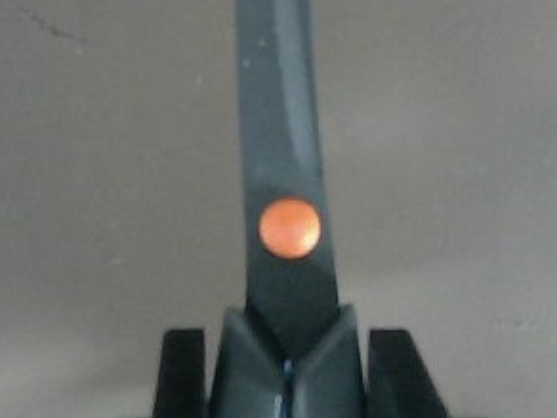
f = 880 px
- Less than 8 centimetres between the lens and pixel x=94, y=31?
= No.
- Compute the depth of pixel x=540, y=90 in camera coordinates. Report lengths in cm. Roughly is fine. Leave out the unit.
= 20
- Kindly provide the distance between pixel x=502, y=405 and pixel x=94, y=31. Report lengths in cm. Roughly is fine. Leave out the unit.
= 13
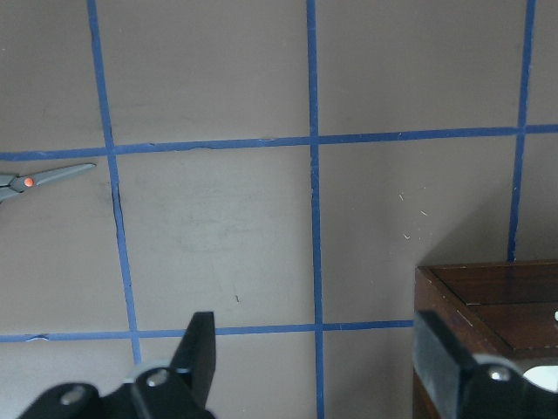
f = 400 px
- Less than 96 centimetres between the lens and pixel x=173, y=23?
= Yes.
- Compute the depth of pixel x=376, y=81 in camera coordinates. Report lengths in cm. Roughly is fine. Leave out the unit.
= 46
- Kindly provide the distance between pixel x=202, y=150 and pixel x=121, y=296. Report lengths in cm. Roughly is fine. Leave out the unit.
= 21
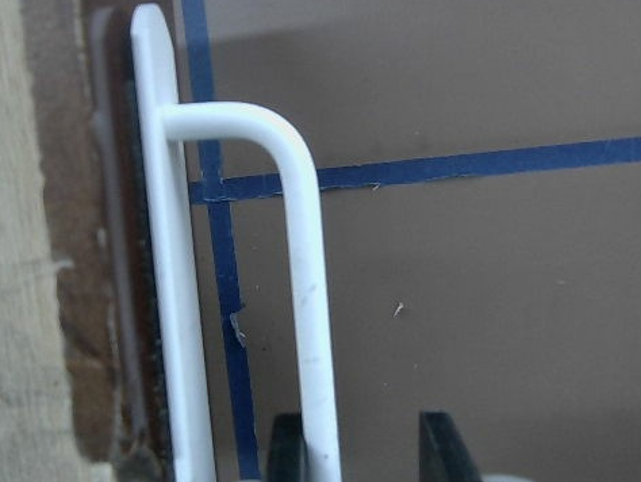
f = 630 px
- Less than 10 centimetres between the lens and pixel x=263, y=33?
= No.
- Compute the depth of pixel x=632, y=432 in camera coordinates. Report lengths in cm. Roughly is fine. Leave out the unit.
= 27
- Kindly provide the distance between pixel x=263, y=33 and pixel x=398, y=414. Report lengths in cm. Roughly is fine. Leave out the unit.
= 17
